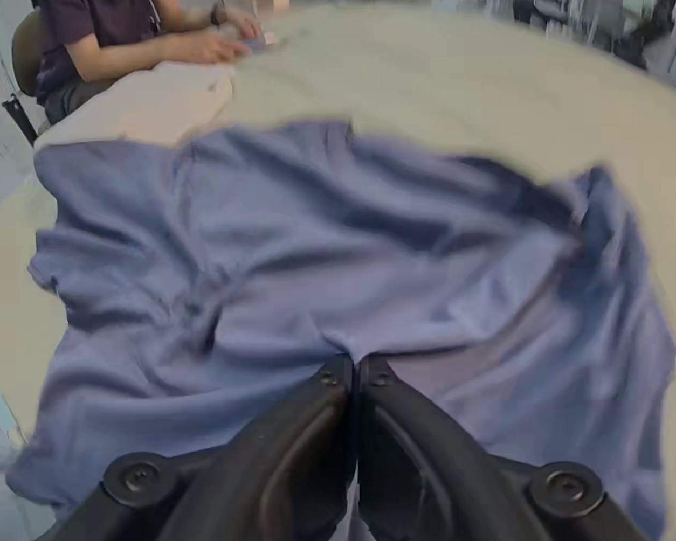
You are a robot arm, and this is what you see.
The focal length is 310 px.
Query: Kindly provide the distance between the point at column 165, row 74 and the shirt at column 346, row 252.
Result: 391 millimetres
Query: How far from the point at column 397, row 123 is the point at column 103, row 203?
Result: 268 millimetres
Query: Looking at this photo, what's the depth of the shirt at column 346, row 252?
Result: 183 millimetres
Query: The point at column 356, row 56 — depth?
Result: 362 millimetres
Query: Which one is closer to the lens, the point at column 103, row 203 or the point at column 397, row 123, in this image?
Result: The point at column 103, row 203
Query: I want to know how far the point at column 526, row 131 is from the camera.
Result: 250 millimetres
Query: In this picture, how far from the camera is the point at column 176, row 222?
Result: 194 millimetres
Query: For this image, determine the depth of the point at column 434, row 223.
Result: 184 millimetres
